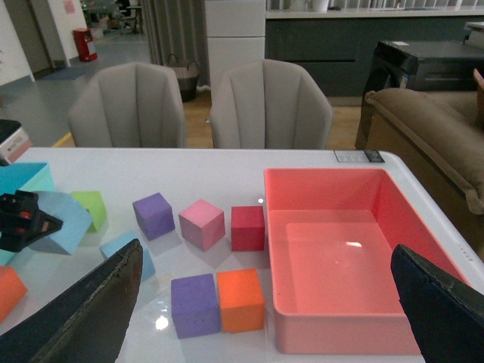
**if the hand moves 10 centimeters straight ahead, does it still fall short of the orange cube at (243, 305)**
yep

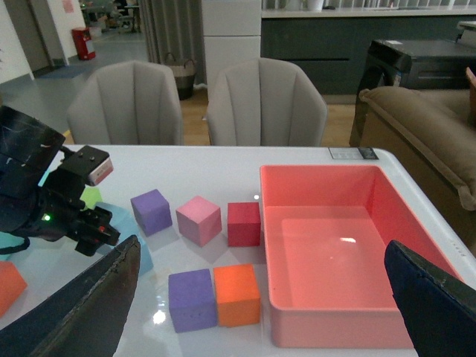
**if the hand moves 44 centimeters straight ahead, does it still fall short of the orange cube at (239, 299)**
nope

